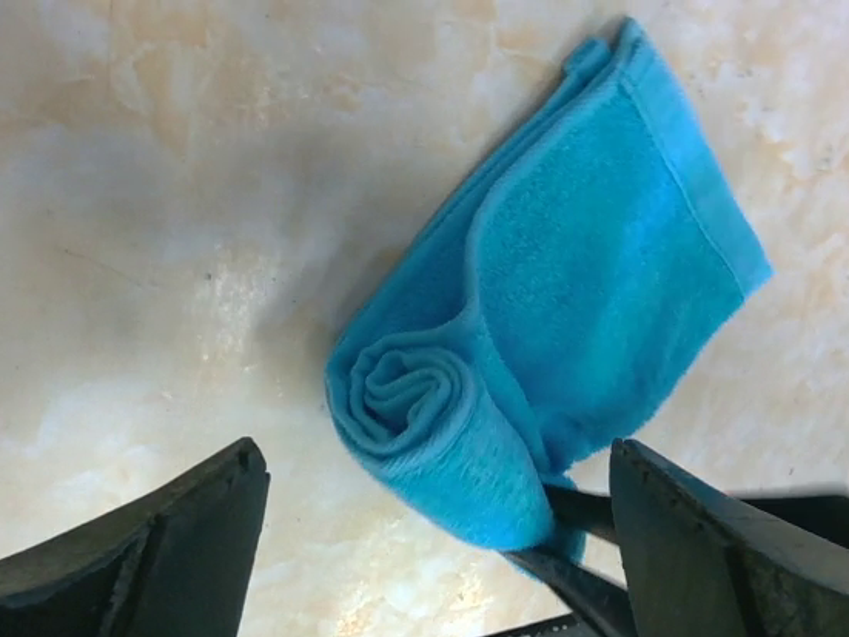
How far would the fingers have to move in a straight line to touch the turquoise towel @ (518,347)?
0.083 metres
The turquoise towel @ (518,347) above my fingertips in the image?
yes
